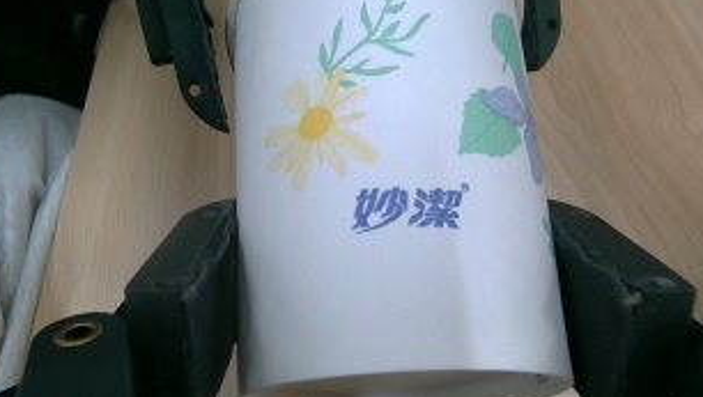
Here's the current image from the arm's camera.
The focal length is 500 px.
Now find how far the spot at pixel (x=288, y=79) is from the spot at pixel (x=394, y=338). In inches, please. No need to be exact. 2
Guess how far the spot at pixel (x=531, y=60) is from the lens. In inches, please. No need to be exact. 6
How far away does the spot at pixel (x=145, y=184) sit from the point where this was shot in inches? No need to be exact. 10
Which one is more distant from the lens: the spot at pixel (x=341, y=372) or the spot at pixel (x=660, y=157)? spot at pixel (x=660, y=157)
